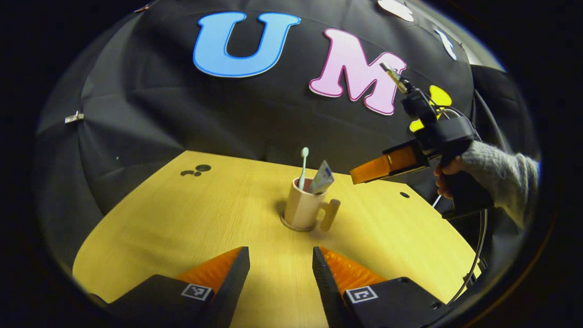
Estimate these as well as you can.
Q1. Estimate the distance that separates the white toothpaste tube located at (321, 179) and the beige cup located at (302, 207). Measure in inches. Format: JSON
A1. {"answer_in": 3.1}

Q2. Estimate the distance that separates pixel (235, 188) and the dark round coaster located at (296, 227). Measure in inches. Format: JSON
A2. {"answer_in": 8.4}

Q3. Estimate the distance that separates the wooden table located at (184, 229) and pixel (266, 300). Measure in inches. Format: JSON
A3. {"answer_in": 8.4}

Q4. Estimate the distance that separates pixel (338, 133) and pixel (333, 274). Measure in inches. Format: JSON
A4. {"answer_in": 22.8}

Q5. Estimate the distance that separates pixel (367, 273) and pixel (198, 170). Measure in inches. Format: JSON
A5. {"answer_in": 21.6}

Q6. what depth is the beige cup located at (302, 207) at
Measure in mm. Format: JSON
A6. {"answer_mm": 326}

